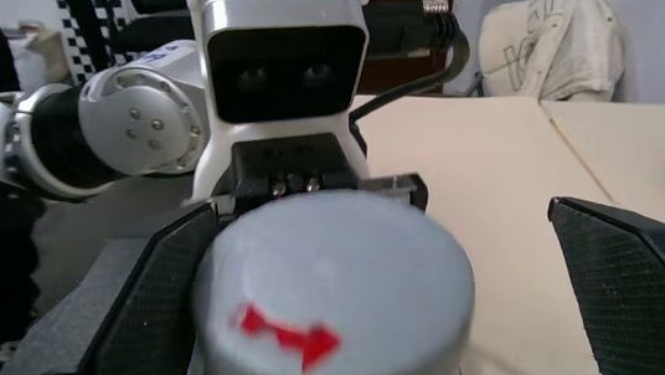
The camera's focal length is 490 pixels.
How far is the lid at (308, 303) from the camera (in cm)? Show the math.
Physical size ≈ 4.5 cm
Edge pixels: (195, 303), (473, 303)
Size in pixels = 473 - 195 = 278 px
Distance = focal length × physical size / size in pixels = 490 × 4.5 / 278 = 7.9 cm
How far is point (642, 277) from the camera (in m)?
0.072
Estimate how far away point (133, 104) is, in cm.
22.4
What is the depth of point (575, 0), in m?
1.285
